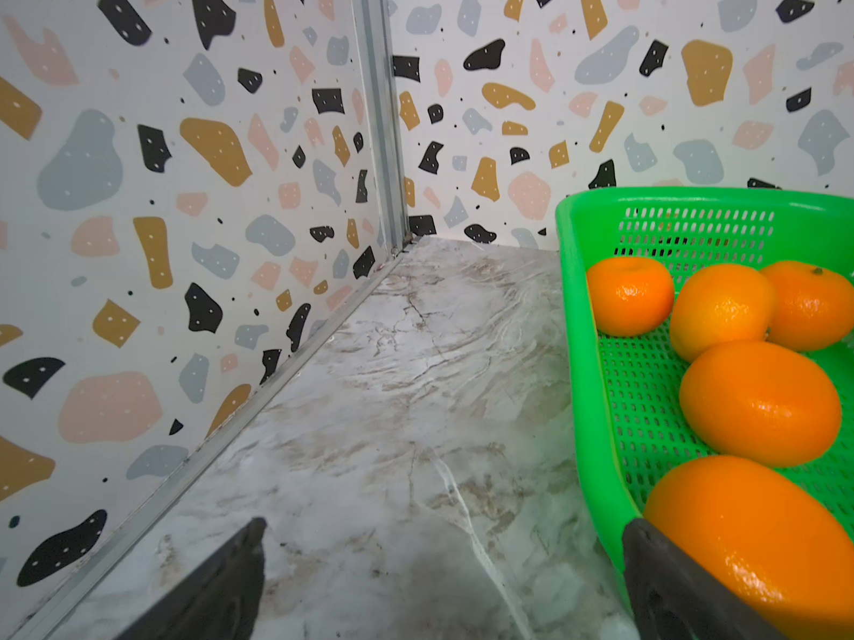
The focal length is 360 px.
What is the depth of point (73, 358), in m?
0.240
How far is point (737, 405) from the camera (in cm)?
20.1
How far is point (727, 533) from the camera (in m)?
0.138
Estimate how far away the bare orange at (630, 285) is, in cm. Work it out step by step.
True span ≈ 6.2 cm
Endpoints: (626, 257), (638, 334)
Apparent span = √((638 - 626)² + (334 - 257)²) = 78 px
Distance from the camera = focal length × true span / apparent span = 360 × 6.2 / 78 = 28.6 cm
